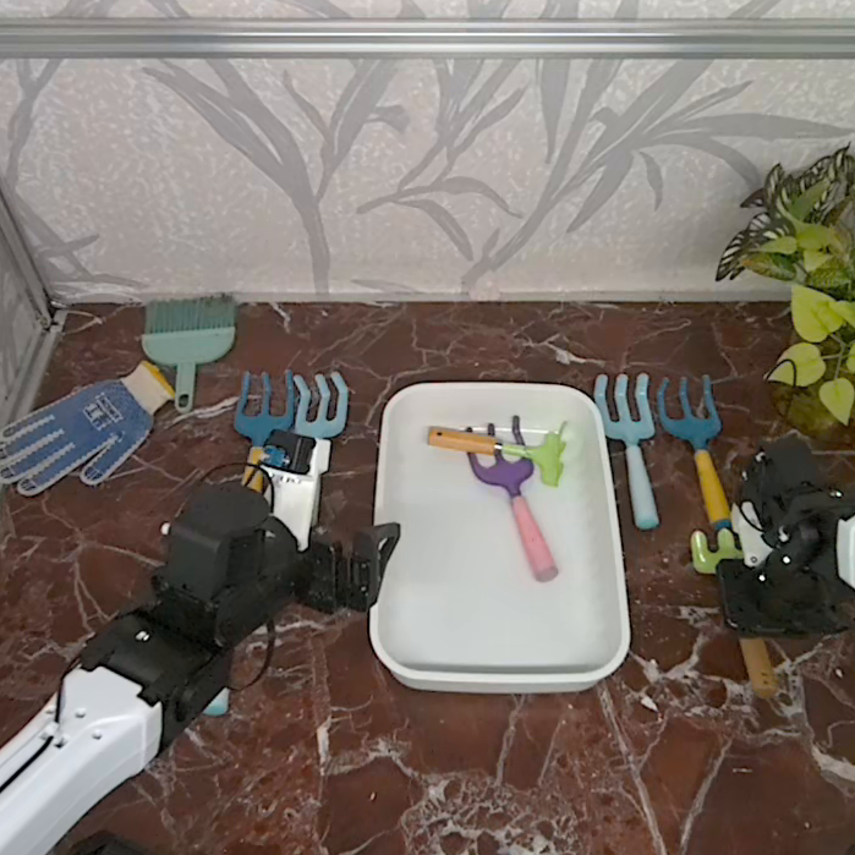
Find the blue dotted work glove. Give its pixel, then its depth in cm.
(93, 423), 109.7 cm
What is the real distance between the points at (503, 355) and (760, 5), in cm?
49.6
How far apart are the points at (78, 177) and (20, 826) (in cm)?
83.5
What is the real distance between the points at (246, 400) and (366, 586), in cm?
45.6
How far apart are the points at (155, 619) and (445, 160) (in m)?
0.678
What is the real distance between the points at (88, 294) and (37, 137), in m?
0.246
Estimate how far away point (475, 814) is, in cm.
81.9
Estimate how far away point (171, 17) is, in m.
0.959
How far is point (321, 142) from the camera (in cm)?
108.5
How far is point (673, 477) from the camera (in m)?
1.055
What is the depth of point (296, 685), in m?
0.895
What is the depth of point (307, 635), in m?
0.928
